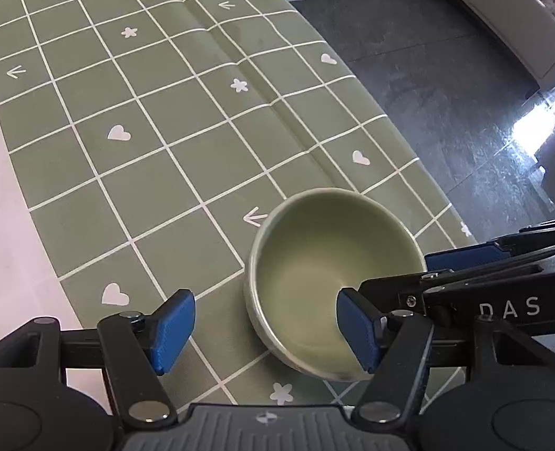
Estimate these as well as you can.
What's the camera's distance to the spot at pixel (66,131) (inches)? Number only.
9.1

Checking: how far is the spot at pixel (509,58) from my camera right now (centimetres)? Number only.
203.0

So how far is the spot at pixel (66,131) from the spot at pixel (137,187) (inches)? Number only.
2.7

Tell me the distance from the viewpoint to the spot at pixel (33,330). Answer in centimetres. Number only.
8.2

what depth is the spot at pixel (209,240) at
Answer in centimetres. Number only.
23.3

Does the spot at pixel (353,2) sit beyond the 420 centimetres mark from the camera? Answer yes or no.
No.

